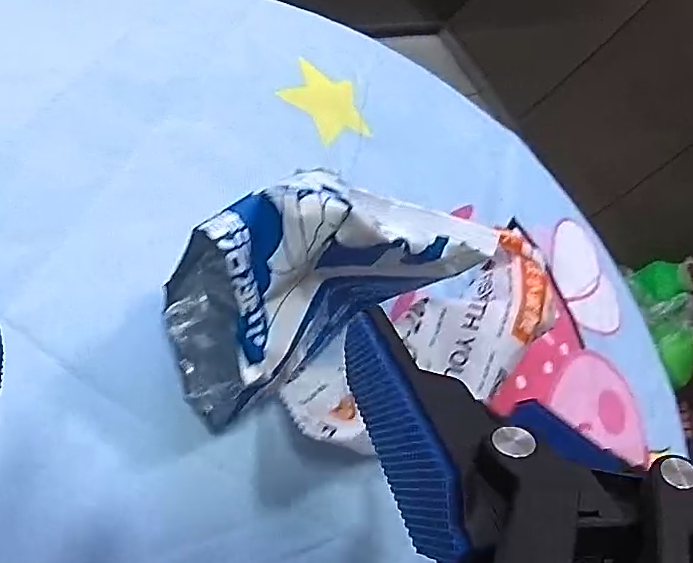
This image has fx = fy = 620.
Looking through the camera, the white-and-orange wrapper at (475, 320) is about 245 millimeters away.
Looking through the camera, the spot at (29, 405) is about 164 millimeters away.
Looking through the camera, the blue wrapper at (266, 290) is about 164 millimeters away.
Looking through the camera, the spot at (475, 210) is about 324 millimeters away.
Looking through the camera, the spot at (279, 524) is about 198 millimeters away.
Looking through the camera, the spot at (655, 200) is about 1304 millimeters away.
